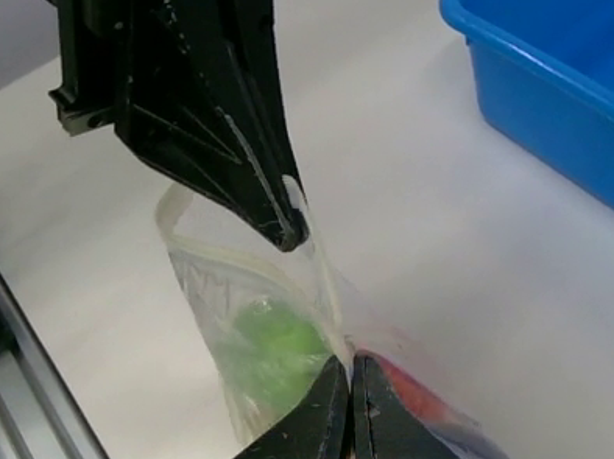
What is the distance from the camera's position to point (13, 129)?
2.268ft

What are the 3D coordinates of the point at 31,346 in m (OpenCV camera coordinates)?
(-0.227, 0.098, 0.521)

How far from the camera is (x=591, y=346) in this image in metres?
0.42

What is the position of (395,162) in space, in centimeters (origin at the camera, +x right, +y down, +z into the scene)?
(8.1, -6.0, 55.7)

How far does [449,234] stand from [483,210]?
0.04 m

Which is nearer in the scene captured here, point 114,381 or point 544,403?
point 544,403

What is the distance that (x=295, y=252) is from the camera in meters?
0.24

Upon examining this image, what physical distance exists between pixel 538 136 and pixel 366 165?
152mm

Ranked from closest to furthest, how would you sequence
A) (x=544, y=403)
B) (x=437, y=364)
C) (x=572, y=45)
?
(x=544, y=403)
(x=437, y=364)
(x=572, y=45)

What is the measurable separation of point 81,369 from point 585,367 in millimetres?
387

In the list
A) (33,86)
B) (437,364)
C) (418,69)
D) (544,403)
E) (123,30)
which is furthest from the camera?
(33,86)

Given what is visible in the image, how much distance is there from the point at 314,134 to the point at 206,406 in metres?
0.28

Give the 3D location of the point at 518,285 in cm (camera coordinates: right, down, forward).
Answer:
(16.4, 4.3, 45.9)

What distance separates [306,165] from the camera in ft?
1.89

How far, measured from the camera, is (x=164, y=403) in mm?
464

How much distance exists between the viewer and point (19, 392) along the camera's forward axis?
1.631 ft

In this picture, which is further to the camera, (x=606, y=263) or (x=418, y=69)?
(x=418, y=69)

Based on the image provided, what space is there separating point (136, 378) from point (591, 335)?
1.141ft

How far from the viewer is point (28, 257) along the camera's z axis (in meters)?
0.58

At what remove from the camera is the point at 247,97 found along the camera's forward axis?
0.755ft

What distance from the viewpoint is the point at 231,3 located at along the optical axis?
0.22 m

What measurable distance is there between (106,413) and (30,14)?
0.53m

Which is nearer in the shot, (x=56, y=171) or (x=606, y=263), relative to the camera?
(x=606, y=263)
